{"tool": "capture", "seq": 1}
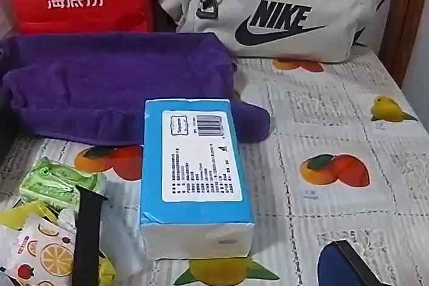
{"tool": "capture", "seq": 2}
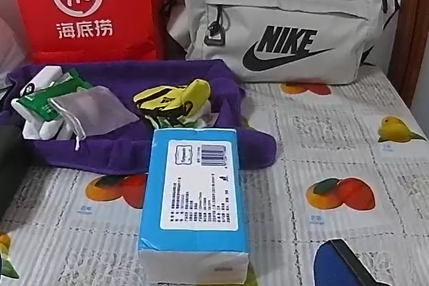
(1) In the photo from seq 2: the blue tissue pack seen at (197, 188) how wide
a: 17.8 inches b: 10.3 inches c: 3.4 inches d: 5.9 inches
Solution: c
